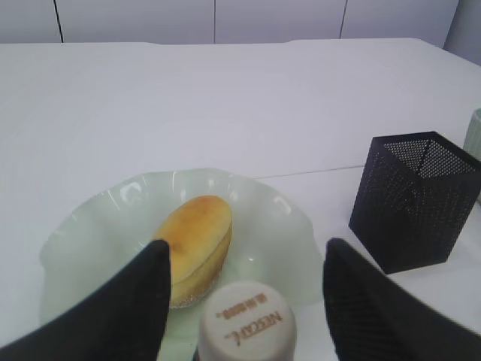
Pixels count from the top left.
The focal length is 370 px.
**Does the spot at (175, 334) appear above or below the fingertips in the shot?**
below

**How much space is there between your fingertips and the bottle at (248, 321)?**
roughly 17 millimetres

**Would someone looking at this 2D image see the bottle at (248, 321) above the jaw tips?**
no

